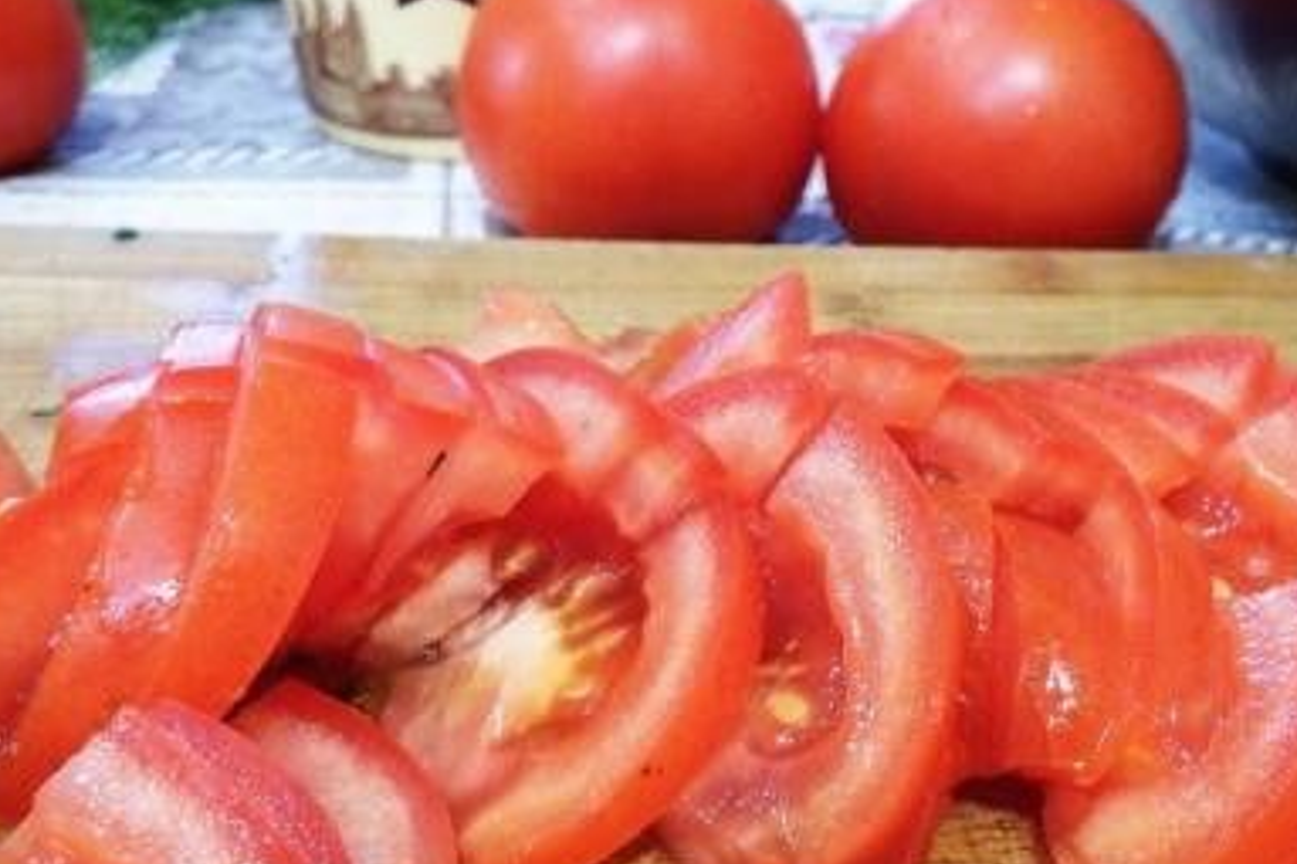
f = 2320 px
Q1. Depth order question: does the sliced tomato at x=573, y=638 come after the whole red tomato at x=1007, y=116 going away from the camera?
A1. No.

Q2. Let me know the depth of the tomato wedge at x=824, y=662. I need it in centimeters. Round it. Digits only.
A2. 28

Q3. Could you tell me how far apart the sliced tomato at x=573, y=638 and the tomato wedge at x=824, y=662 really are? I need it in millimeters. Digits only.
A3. 30

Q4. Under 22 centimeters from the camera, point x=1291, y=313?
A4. No.

